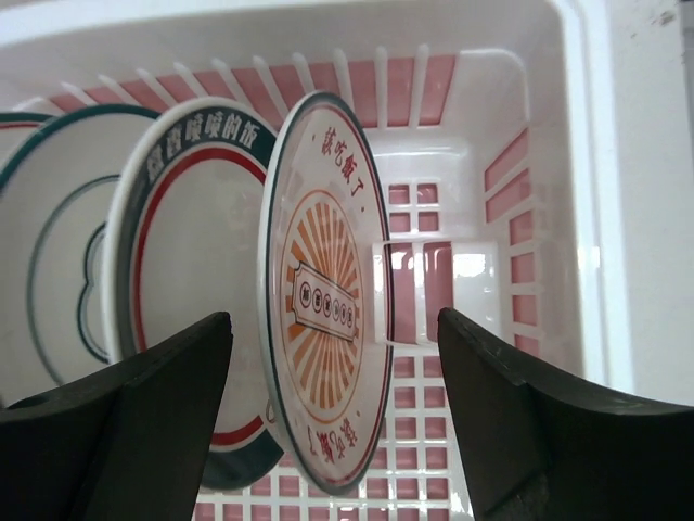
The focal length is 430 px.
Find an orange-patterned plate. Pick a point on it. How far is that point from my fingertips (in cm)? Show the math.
Where the fingertips would meet: at (334, 319), depth ≈ 14.9 cm
Orange-patterned plate: at (323, 221), depth ≈ 19.0 cm
Ahead = object depth − fingertip depth = 19.0 − 14.9 = 4.1 cm
Right of the fingertips ≈ -0.6 cm
Down from the fingertips ≈ -3.8 cm
Straight-line distance = √(ahead² + right² + down²) = √(4.1² + (-0.6)² + (-3.8)²) = 5.6 cm
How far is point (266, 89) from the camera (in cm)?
23.4
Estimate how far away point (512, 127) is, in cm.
21.7
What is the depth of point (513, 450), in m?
0.081
